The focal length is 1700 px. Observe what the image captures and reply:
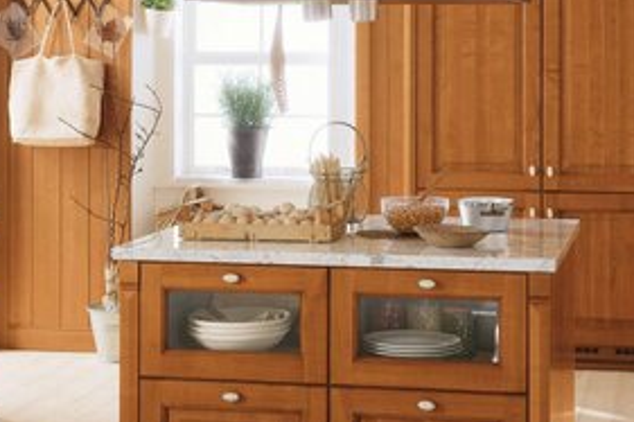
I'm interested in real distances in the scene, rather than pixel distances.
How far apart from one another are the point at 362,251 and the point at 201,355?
55 cm

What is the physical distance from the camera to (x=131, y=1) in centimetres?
790

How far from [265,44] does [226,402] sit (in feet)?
13.2

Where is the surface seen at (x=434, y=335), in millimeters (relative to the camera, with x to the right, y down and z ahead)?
(332, 351, 4815)

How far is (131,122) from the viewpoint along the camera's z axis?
26.4ft

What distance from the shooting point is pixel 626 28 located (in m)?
7.55

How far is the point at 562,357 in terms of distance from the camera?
519cm

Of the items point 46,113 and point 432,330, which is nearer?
point 432,330

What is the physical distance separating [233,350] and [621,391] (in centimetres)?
278

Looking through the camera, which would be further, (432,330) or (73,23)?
(73,23)

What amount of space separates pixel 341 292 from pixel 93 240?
3.44 meters

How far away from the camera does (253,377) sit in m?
4.89

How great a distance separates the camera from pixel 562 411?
17.1ft

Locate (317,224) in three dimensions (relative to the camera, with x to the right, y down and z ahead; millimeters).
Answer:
(0, 40, 5022)

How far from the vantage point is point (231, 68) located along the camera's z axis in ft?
28.5

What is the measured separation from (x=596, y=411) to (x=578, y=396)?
0.30 m

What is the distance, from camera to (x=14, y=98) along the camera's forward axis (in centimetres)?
783

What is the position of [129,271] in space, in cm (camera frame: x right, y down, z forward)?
(-55, 18, 493)

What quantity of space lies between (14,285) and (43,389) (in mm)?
1103

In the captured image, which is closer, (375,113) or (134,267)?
(134,267)

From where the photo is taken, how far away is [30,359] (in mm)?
7919
